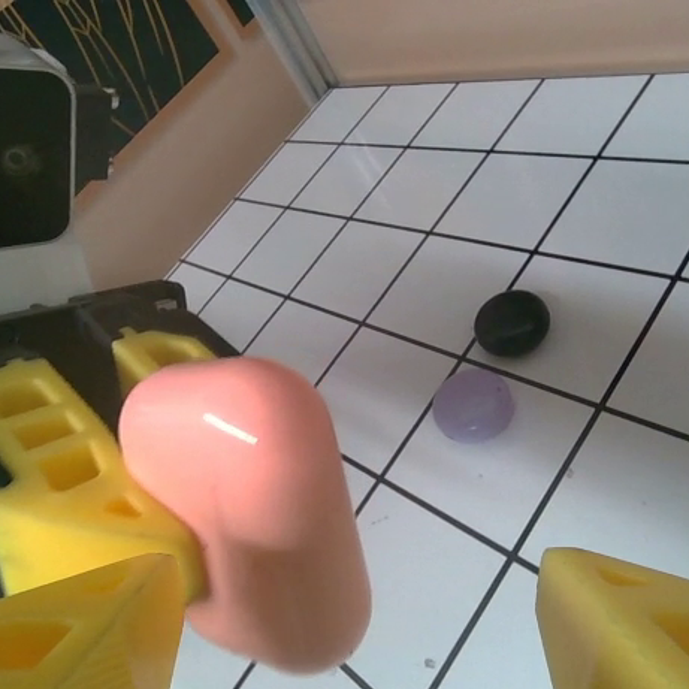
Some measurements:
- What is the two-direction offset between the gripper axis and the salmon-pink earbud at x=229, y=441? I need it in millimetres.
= left: 20 and up: 22
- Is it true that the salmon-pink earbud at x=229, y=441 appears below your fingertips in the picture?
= no
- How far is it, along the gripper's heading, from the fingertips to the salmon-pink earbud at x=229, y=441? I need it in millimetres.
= 7
